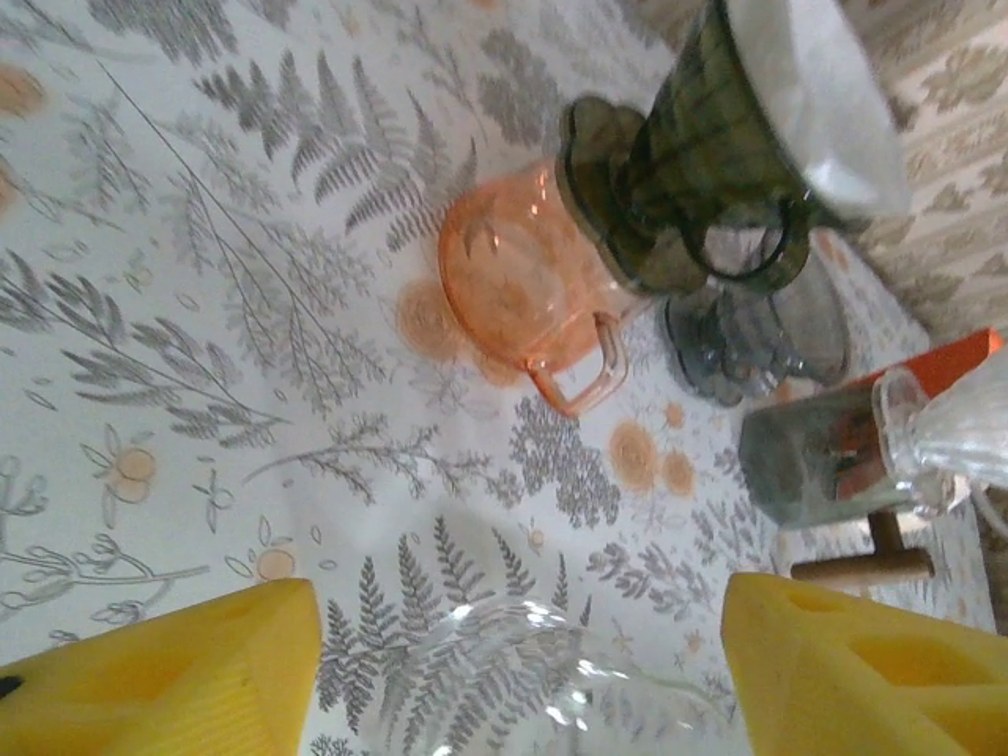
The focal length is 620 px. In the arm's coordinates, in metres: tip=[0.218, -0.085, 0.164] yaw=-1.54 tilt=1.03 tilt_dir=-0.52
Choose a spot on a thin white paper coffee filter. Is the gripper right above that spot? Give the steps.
Thin white paper coffee filter: at (807, 66)
Going straight down, the gripper lands at: (223, 613)
Offset right in the picture ≈ 0.098 m
Offset up in the picture ≈ 0.155 m
Picture right, in the arm's axes = (cos(yaw), sin(yaw)) = (cos(-1.54), sin(-1.54)) = (0.031, -1.000)
Picture up, in the arm's axes = (-sin(yaw), cos(yaw)) = (1.000, 0.031)
Move = offset right × picture right + offset up × picture up = 0.098 × (0.031, -1.000) + 0.155 × (1.000, 0.031) = (0.158, -0.093) m
Target = tip + move = (0.218, -0.085) + (0.158, -0.093) = (0.376, -0.178) m
Length of the move = √(0.158² + (-0.093)²) = 0.183 m
Lined up (within 0.02 m)? 0.183 ≥ 0.02, so no
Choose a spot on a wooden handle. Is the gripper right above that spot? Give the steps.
Wooden handle: at (901, 566)
Going straight down, the gripper lands at: (223, 613)
Offset right in the picture ≈ 0.357 m
Offset up in the picture ≈ 0.021 m
Picture right, in the arm's axes = (cos(yaw), sin(yaw)) = (cos(-1.54), sin(-1.54)) = (0.031, -1.000)
Picture up, in the arm's axes = (-sin(yaw), cos(yaw)) = (1.000, 0.031)
Move = offset right × picture right + offset up × picture up = 0.357 × (0.031, -1.000) + 0.021 × (1.000, 0.031) = (0.032, -0.356) m
Target = tip + move = (0.218, -0.085) + (0.032, -0.356) = (0.250, -0.441) m
Length of the move = √(0.032² + (-0.356)²) = 0.357 m
Lined up (within 0.02 m)? 0.357 ≥ 0.02, so no
